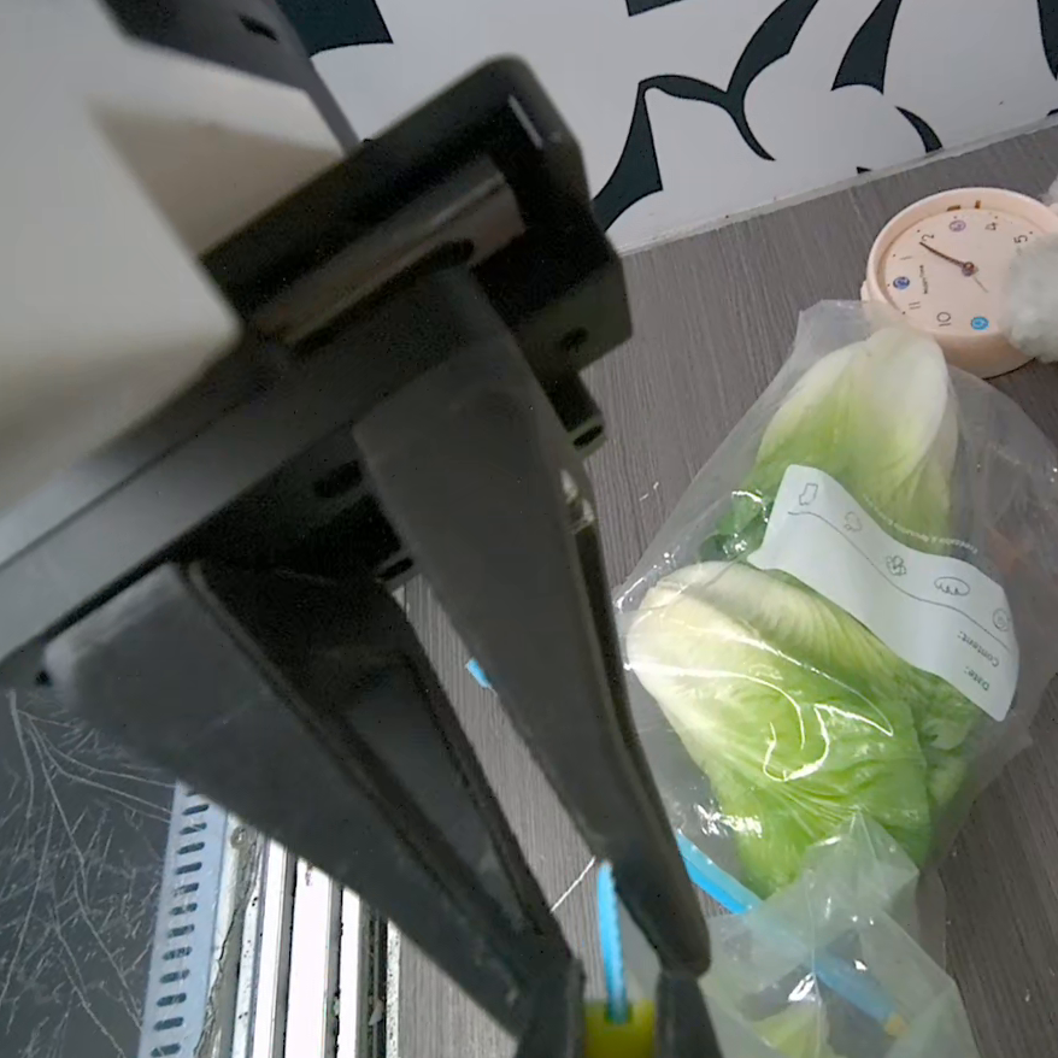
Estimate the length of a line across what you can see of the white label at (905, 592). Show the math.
Actual span ≈ 12.3 cm
Endpoints: (772, 508), (1017, 664)
Apparent span = √((1017 - 772)² + (664 - 508)²) = 290 px
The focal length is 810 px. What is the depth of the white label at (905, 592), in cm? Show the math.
Depth = focal length × actual span / apparent span = 810 × 12.3 / 290 = 34.4 cm
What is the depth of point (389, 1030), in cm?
41.6
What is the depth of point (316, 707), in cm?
10.5
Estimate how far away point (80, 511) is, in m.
0.10
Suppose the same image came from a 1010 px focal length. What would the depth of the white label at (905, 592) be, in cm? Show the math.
Depth = focal length × actual span / apparent span = 1010 × 12.3 / 290 = 42.8 cm
